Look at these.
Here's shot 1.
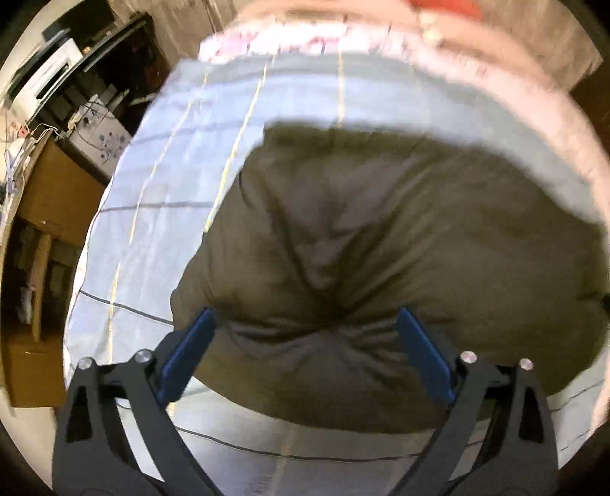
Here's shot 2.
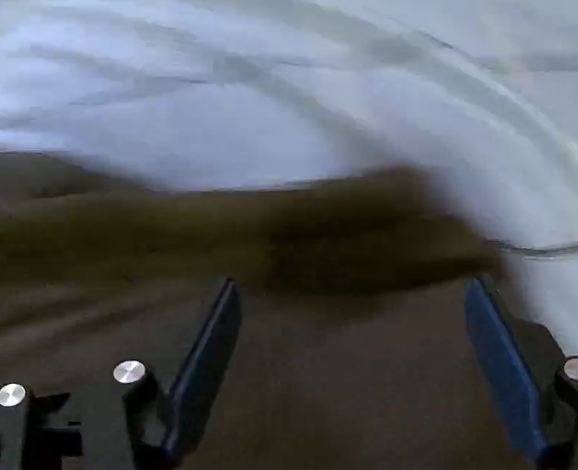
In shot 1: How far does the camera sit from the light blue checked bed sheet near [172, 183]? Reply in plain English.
Depth: 301 mm.
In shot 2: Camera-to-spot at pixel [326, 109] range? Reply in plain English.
Close to 283 mm.
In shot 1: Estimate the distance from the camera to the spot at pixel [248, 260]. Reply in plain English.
The camera is 143 mm from the spot at pixel [248, 260].
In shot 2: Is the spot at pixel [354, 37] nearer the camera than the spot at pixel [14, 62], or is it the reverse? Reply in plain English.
The spot at pixel [354, 37] is closer to the camera.
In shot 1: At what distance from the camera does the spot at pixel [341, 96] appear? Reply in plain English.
Its depth is about 336 mm.
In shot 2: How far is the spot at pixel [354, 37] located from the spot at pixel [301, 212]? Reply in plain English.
Estimated: 155 mm.
